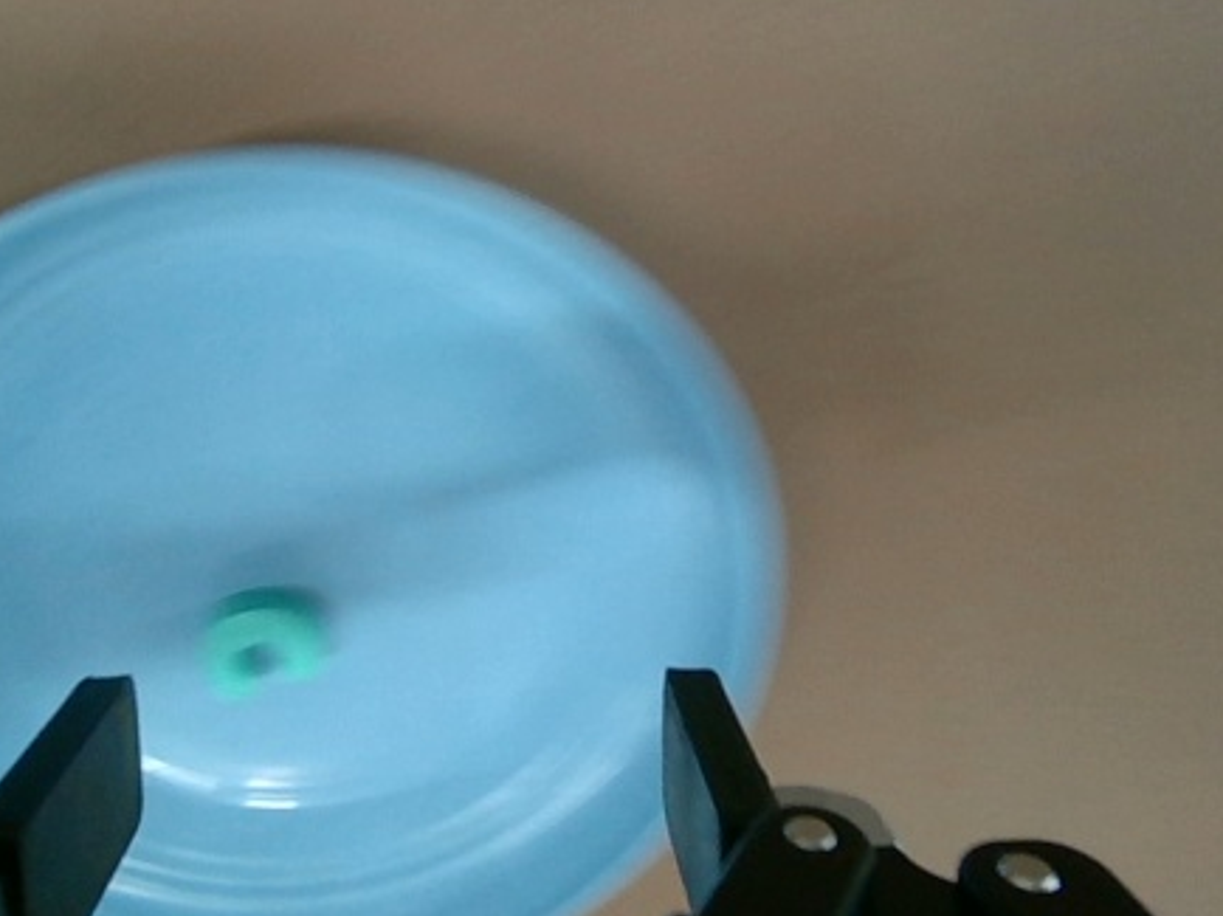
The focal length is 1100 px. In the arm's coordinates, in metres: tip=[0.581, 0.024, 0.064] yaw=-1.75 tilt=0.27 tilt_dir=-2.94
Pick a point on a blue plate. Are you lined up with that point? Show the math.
Blue plate: at (325, 443)
Going straight down, the gripper lands at: (389, 486)
Gap right in the picture ≈ -0.013 m
Gap up in the picture ≈ 0.011 m
Picture right, in the arm's axes = (cos(yaw), sin(yaw)) = (cos(-1.75), sin(-1.75)) = (-0.178, -0.984)
Picture up, in the arm's axes = (-sin(yaw), cos(yaw)) = (0.984, -0.178)
Move = gap right × picture right + gap up × picture up = -0.013 × (-0.178, -0.984) + 0.011 × (0.984, -0.178) = (0.013, 0.011) m
New position = tip + move = (0.581, 0.024) + (0.013, 0.011) = (0.594, 0.035) m
Distance to move = √(0.013² + 0.011²) = 0.017 m
Lined up (within 0.02 m)? 0.017 < 0.02, so yes
